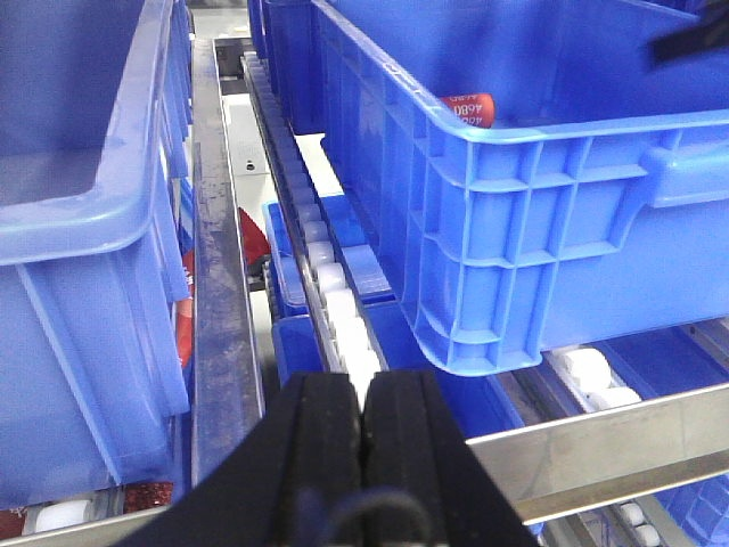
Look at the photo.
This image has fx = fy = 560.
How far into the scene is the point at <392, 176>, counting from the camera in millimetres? Approximately 404 mm
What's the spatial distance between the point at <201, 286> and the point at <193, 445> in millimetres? Approximately 138 mm
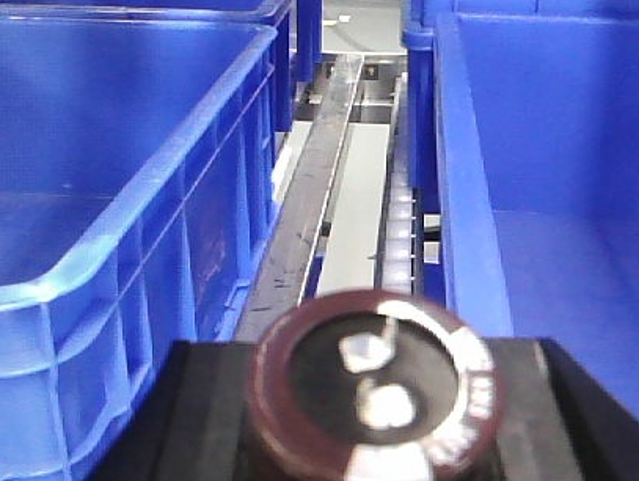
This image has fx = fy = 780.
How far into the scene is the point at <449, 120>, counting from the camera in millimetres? Approximately 379 mm
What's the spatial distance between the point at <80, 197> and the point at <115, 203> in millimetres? Approximately 398 mm
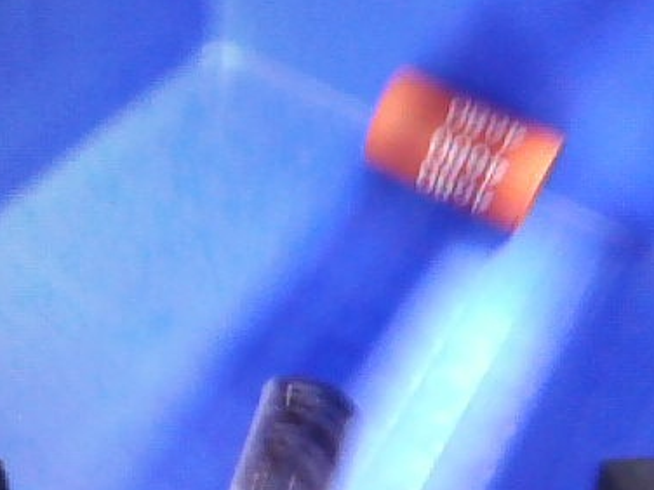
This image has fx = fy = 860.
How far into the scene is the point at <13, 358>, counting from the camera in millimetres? Approximately 334 mm
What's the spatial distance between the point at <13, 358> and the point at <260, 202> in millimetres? Approximately 143 mm
